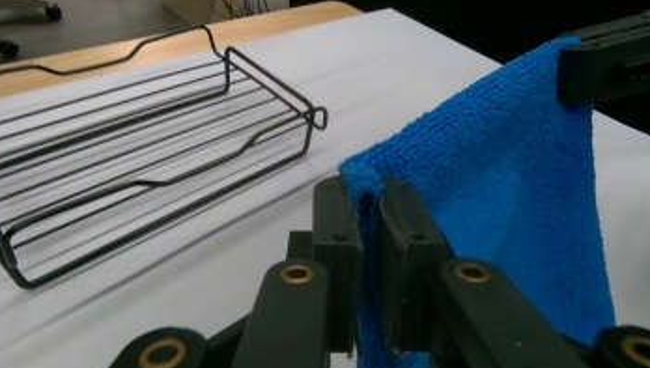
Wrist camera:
Q1. Depth to the point at (120, 264), please. (in cm) Number only.
A1. 22.2

Q2. Check the photo: how much farther is the point at (51, 79) than the point at (505, 86), in cm? Number only.
A2. 23.8

Q3. How far is the point at (380, 32) from where the picture was taken, in cm? Number only.
A3. 51.9

Q4. How far from the camera would you say the point at (105, 260) is, in cm? Number only.
A4. 22.2

Q5. How far do you reckon the point at (51, 79) is from the point at (4, 219), in cm? Number only.
A5. 19.4

